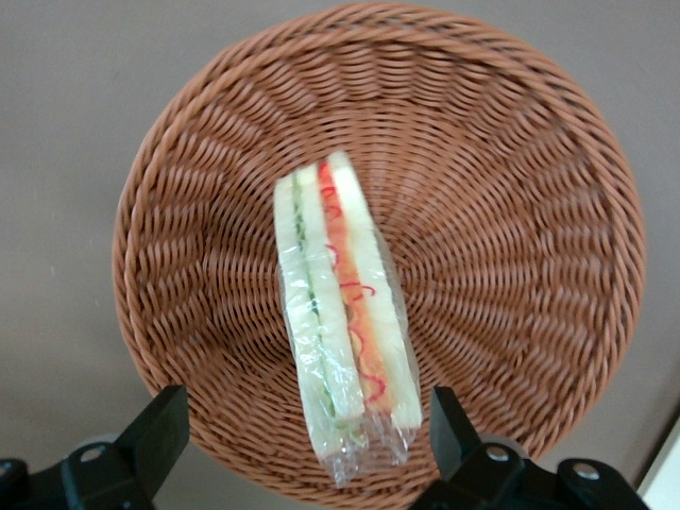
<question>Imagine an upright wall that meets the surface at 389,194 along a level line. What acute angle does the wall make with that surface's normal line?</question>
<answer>5 degrees</answer>
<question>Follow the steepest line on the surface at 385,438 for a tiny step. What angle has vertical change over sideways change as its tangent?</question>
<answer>8 degrees</answer>
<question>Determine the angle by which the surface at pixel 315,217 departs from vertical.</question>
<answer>45 degrees</answer>
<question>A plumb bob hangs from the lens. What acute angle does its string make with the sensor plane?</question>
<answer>77 degrees</answer>
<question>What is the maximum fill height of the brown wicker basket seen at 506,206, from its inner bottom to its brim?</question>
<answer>0.048 m</answer>
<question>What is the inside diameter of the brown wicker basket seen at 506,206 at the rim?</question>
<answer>0.264 m</answer>
